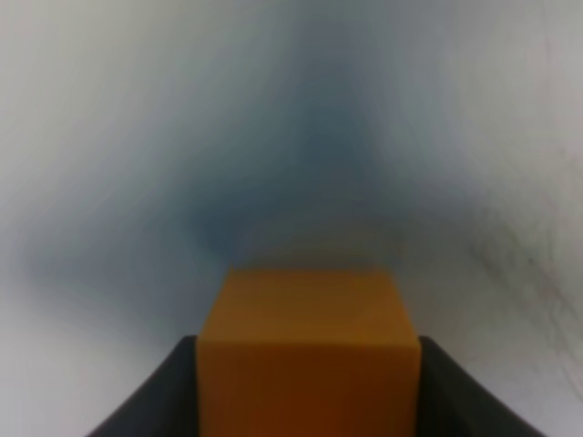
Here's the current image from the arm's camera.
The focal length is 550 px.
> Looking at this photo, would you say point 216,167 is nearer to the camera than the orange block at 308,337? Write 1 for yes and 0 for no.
0
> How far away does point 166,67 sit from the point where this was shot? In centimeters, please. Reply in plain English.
It's roughly 13.5 centimeters from the lens.
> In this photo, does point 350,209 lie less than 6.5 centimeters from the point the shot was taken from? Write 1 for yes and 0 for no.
0
